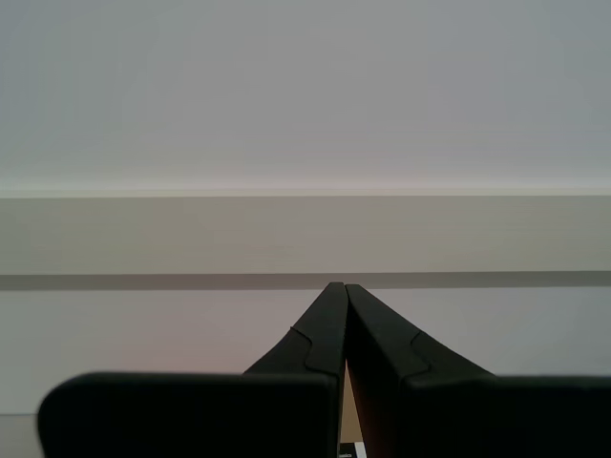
What's the depth to the surface at (56, 72)? Use metres.
0.158 m
What's the range from the camera to the surface at (308, 87)? Use metres.
0.173 m
Let me check the distance from the surface at (235, 94) to the surface at (445, 24). Use metres.
0.104 m
Any idea how far the surface at (136, 80) is from the surface at (331, 114)? Use metres.
0.087 m
If I'm looking through this camera, how far away is the surface at (445, 24)? Use metres.
0.176 m
Say the depth of the surface at (136, 80). Use metres.
0.162 m
Give me the direct distance from the surface at (308, 87) to the surface at (56, 72). Use metres.
0.108 m
